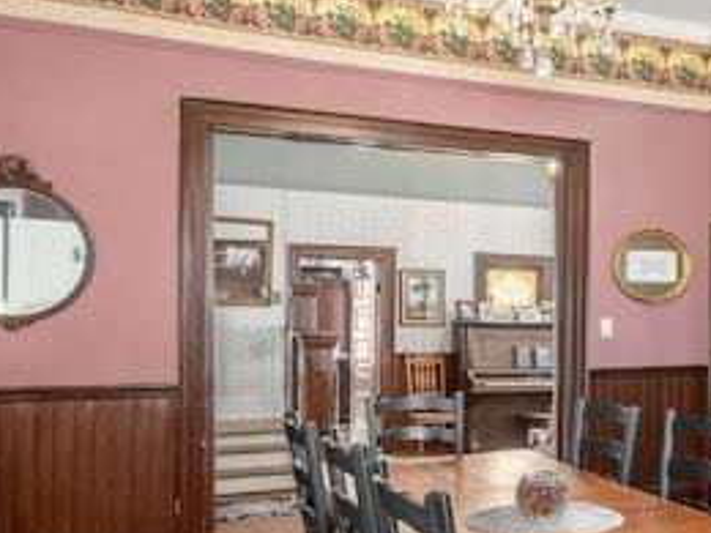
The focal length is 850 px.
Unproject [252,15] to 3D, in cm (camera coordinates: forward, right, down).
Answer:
(459, -45, -122)

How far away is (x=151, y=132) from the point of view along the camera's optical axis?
14.7 feet

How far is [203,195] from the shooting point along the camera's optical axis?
4.48 meters

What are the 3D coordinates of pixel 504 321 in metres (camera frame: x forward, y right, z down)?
(8.94, 1.59, 0.58)

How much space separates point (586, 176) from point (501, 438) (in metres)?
3.67

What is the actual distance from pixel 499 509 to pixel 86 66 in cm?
301

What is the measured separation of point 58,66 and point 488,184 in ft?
17.3

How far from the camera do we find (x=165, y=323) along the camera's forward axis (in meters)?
4.40

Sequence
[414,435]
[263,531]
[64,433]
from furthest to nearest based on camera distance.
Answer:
1. [263,531]
2. [64,433]
3. [414,435]

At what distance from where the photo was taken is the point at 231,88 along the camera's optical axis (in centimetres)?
457

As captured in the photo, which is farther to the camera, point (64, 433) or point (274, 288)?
point (274, 288)

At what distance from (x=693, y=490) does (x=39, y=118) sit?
4051 mm

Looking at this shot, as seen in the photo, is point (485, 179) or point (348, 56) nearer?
point (348, 56)

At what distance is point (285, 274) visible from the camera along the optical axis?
9.14 meters

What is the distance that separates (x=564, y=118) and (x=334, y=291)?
488 cm

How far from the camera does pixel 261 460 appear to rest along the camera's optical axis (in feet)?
25.2

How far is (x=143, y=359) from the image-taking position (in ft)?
14.4

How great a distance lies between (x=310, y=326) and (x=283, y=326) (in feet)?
0.93

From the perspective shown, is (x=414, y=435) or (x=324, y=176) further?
(x=324, y=176)

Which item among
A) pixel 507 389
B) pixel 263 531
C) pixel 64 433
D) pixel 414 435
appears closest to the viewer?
pixel 414 435

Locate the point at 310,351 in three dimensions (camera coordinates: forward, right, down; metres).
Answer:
(9.07, -0.41, 0.90)

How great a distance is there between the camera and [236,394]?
8999mm

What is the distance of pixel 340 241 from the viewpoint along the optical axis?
30.4ft
